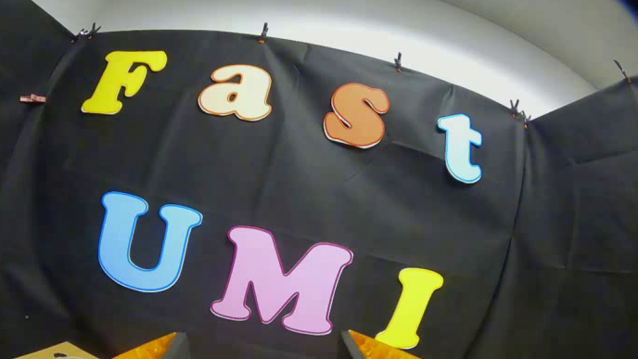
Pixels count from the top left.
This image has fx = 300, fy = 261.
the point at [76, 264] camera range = 28 in.
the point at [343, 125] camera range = 37 in.
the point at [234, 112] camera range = 36 in.
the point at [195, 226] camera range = 31 in.
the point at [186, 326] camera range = 28 in.
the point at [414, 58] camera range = 45 in.
